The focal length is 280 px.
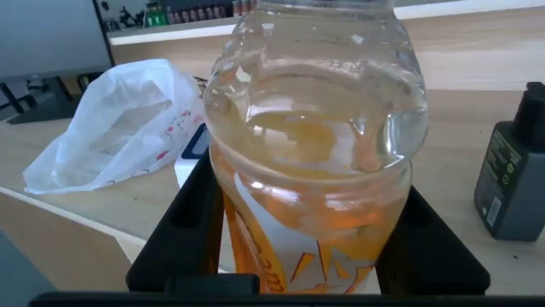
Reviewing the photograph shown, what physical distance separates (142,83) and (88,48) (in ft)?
0.957

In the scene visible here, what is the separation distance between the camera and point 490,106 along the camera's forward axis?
487 millimetres

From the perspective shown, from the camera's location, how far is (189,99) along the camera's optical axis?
55.1 centimetres

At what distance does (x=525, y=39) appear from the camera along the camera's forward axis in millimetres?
448

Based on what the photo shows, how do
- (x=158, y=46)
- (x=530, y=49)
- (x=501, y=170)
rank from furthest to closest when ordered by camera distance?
(x=158, y=46) → (x=530, y=49) → (x=501, y=170)

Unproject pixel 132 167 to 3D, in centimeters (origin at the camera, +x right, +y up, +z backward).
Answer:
(-23.1, -2.3, -46.1)

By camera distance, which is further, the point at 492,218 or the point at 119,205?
the point at 119,205

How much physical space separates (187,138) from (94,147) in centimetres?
22.5

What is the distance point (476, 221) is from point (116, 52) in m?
1.014

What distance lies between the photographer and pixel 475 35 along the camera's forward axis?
47.1 centimetres

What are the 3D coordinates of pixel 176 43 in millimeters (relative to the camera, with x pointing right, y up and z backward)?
(-263, 307, -771)

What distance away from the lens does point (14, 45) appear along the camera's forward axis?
79.8 centimetres

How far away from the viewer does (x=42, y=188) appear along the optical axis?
0.448 metres

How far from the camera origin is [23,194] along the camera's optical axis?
493 mm

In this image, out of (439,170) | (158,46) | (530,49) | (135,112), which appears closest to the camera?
(439,170)

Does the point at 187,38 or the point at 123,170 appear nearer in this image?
the point at 123,170

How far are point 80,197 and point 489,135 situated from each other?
0.655 m

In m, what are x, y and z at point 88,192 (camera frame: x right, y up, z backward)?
(-0.305, -0.064, -0.460)

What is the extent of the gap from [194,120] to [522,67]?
591 millimetres

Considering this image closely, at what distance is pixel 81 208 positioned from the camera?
0.432 meters

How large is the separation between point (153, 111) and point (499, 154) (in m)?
0.665

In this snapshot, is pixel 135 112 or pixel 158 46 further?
pixel 158 46

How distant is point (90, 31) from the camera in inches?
30.04
